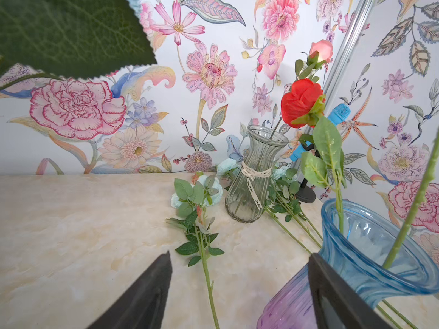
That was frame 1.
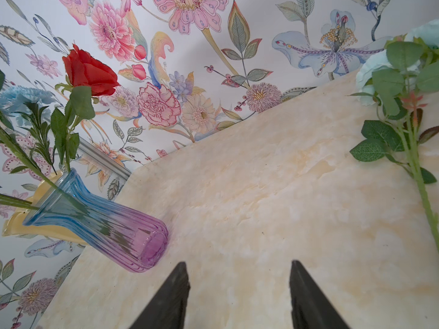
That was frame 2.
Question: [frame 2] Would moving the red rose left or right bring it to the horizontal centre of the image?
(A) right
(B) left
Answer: A

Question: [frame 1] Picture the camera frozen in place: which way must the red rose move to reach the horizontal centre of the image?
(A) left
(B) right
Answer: A

